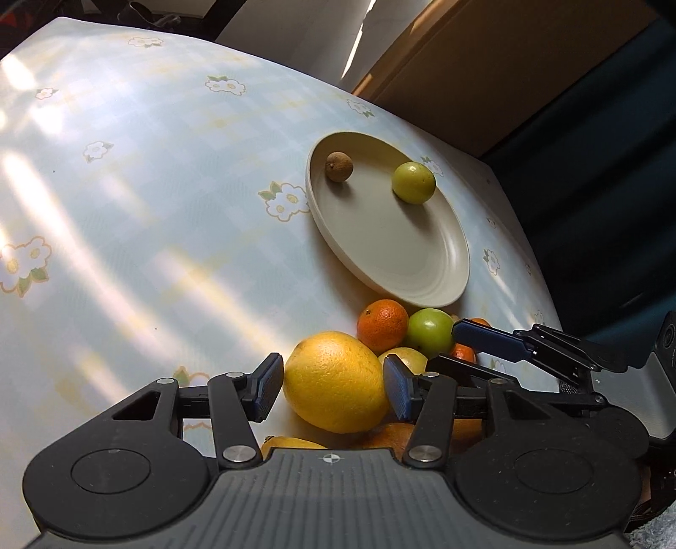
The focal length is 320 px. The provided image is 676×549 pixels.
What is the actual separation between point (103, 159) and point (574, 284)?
0.772 meters

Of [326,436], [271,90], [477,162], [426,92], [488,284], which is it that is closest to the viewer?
[326,436]

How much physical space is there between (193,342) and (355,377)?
94 millimetres

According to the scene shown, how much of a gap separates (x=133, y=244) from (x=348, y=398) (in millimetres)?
156

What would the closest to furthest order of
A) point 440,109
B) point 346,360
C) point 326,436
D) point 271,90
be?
point 346,360 → point 326,436 → point 271,90 → point 440,109

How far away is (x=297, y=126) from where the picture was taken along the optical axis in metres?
0.302

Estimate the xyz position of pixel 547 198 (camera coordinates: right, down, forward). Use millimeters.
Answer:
(474, -194, 563)

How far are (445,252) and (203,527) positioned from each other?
1.102 feet

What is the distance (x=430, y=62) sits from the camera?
0.395 meters

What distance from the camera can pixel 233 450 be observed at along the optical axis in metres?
0.061

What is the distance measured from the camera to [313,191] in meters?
0.251

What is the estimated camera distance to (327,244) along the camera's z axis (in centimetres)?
25.3

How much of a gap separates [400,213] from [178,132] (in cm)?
23.0

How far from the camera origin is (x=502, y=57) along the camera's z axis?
14.62 inches

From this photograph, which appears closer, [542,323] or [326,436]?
[326,436]

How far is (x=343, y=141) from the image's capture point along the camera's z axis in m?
0.292

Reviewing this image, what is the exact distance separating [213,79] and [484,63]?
43.0cm

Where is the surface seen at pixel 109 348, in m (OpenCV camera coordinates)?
(-0.122, 0.034, 0.138)

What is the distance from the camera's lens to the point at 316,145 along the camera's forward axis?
256 millimetres

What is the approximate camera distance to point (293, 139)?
0.289 metres

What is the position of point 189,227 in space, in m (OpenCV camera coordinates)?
(-0.097, -0.039, 0.194)

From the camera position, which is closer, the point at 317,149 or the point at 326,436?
the point at 326,436
